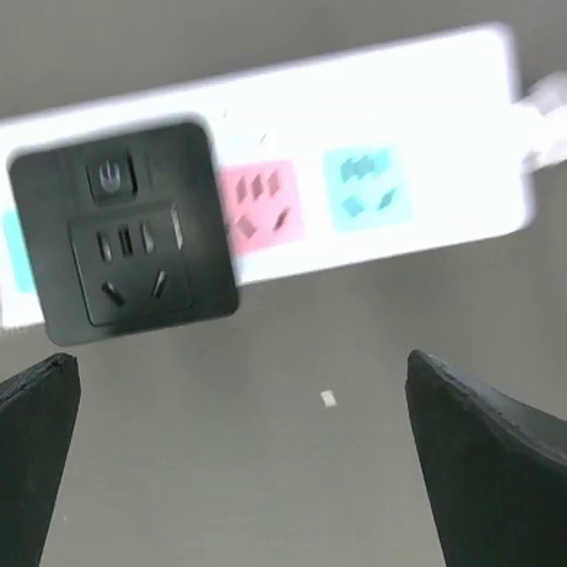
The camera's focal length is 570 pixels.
Q: If this shot were printed on clear film and looked at from the back, would the white power strip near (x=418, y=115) appear on the left or right of the black adapter cube near (x=121, y=213)?
A: left
Q: Is the strip of image to the left of the white power strip wider than the strip to its right?
A: yes
Q: In a horizontally flipped print of this photo, which half, right or left, should you tell a friend to check for the black adapter cube near (x=121, y=213)?
A: right
